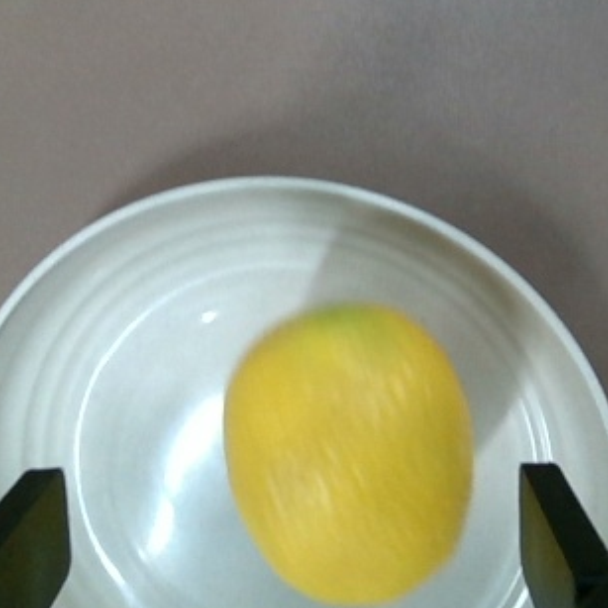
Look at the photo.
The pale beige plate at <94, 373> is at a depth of 9.6 inches.
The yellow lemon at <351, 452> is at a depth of 7.3 inches.
